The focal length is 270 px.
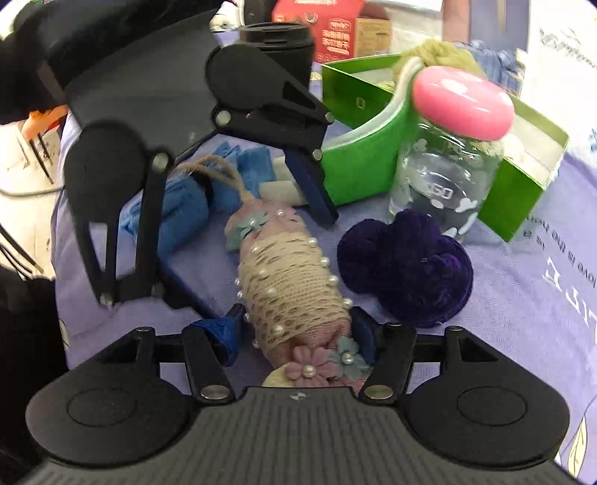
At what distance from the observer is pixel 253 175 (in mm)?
206

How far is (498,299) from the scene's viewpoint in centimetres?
16.3

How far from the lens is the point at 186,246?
19.3 centimetres

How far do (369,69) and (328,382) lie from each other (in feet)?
1.279

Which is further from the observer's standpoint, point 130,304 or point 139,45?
point 130,304

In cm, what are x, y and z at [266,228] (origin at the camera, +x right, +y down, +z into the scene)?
(-1.9, -0.9, 16.5)

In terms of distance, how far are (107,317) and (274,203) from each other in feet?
0.474

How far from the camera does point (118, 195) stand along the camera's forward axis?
106 mm

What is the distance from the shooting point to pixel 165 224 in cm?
18.2

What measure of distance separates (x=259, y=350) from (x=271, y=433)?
10.8 centimetres

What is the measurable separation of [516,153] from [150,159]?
341mm

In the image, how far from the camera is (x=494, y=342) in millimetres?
143

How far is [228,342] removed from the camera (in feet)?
0.324

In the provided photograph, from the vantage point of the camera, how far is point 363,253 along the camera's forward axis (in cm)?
15.4

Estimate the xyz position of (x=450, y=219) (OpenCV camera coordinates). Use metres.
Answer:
(0.102, -0.016, 0.166)

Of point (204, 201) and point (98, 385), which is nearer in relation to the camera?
point (98, 385)

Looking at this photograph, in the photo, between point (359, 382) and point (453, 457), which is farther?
point (359, 382)
